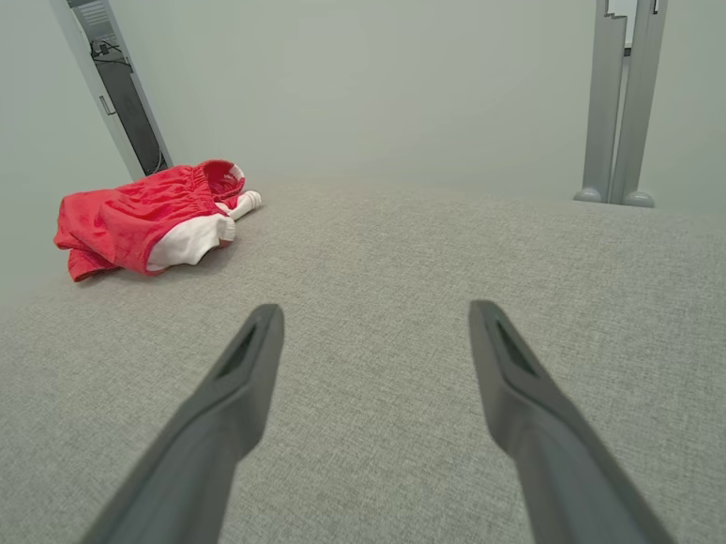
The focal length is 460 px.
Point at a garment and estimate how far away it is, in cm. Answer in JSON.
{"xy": [144, 226], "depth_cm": 37.0}
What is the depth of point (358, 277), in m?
0.333
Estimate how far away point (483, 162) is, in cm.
74.1
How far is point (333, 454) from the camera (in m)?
0.217
